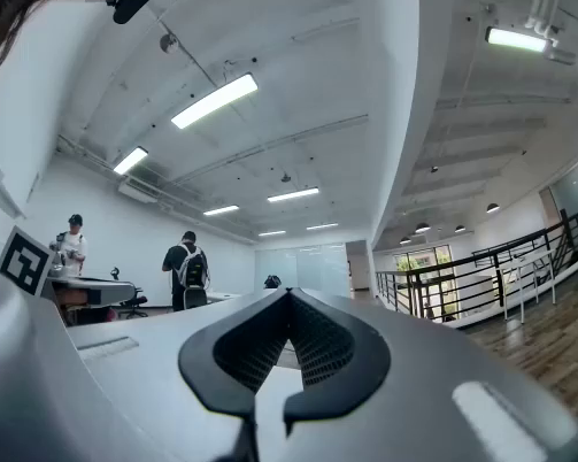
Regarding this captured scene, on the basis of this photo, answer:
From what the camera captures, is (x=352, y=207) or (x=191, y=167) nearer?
(x=191, y=167)

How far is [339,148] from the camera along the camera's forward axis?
305.2 centimetres

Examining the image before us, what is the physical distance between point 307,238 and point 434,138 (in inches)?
186.03

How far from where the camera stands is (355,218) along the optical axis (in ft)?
18.803

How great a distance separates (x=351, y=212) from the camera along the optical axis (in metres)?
5.825

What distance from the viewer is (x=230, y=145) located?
111.14 inches

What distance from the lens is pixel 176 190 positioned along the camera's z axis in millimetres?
4146

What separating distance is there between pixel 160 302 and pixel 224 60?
5272 millimetres

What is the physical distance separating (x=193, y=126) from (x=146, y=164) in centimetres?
186.2

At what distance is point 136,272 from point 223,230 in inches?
114.16

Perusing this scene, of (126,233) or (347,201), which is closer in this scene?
(126,233)

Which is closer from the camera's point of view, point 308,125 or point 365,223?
point 308,125

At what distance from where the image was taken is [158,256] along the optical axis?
13.361 ft

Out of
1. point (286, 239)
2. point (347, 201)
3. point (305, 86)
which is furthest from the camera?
point (286, 239)

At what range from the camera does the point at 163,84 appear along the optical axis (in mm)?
1482

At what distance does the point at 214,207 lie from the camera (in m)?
5.090

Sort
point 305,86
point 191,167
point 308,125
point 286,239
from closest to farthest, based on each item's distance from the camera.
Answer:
point 305,86 < point 308,125 < point 191,167 < point 286,239

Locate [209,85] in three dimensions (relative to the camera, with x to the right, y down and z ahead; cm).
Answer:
(-103.9, -184.0, 164.5)

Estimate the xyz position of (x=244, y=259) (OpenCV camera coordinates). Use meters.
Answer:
(-1.614, 1.039, 6.204)

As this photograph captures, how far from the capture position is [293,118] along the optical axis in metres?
2.318

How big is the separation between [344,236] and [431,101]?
5.186 meters

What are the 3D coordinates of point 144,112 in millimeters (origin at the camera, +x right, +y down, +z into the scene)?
(-2285, -1769, 1826)

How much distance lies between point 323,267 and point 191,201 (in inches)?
183.83
